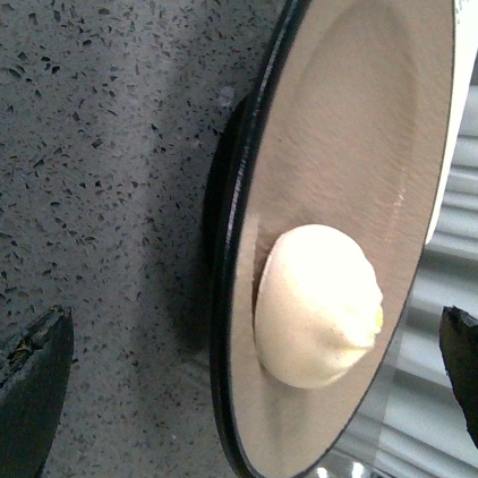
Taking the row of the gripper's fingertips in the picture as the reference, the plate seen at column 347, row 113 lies above it.
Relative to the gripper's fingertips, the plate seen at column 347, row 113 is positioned 5.4 cm to the right, 0.9 cm up and 12.6 cm forward.
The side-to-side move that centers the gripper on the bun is 2.6 cm to the right.
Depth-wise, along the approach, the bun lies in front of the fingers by 3.3 cm.
